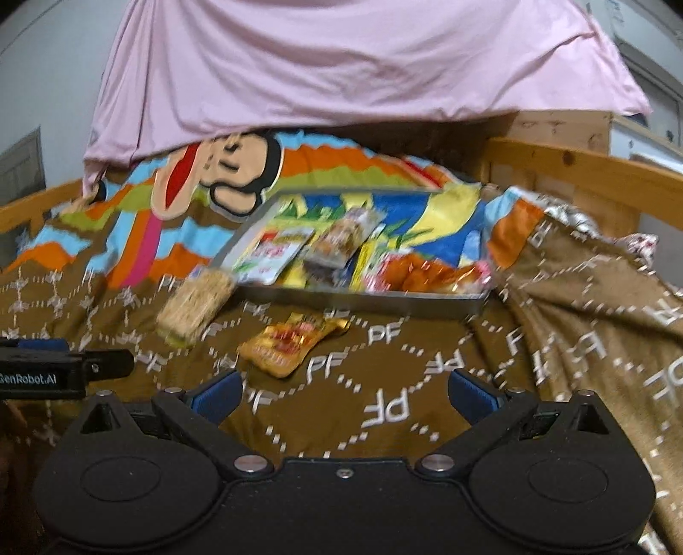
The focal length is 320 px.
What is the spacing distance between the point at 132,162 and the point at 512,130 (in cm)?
98.5

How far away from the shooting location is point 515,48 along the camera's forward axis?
45.0 cm

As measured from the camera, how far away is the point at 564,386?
16.6 centimetres

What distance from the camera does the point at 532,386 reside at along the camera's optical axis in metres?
0.185

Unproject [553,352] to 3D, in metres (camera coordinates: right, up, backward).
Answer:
(0.150, -0.042, -0.192)

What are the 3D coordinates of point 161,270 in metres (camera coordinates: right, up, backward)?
(-0.281, 0.037, -0.428)

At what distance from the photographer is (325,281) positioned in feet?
1.204

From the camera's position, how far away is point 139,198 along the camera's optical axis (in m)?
0.535

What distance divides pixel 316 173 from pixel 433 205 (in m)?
0.232

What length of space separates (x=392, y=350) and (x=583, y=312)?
0.164 meters

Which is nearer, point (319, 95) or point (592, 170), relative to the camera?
point (592, 170)

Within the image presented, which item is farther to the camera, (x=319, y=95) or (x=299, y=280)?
(x=319, y=95)

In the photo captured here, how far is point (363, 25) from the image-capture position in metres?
0.526

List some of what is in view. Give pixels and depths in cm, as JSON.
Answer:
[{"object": "small yellow-orange packet", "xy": [290, 342], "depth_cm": 28.6}, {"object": "pink sheet", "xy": [363, 60], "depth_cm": 55.0}, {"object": "grey metal tray", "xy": [354, 299], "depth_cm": 32.8}]

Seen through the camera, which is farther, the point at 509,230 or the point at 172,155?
the point at 172,155

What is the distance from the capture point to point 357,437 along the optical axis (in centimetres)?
18.9

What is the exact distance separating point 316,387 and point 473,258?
244 millimetres

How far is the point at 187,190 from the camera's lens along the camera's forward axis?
1.822 feet
